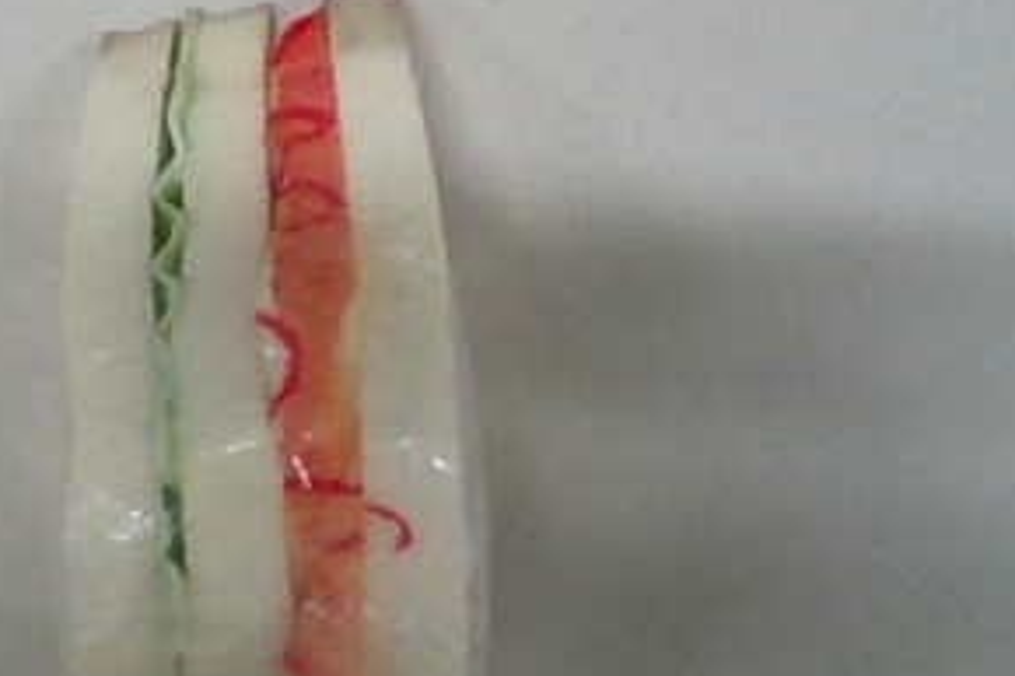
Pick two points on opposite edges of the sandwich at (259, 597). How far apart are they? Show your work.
Actual span: about 4.9 cm
Opposite edges: (64, 600), (484, 595)
Apparent span = sqrt((484 - 64)^2 + (600 - 595)^2) = 420 px
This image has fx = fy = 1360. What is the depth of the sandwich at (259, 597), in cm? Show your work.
Distance = focal length * actual span / apparent span = 1360 * 4.9 / 420 = 15.9 cm
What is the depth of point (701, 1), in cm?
20.4
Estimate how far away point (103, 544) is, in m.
0.16
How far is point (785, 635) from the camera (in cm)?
23.4
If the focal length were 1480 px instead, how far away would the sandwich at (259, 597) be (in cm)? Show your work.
Distance = focal length * actual span / apparent span = 1480 * 4.9 / 420 = 17.3 cm
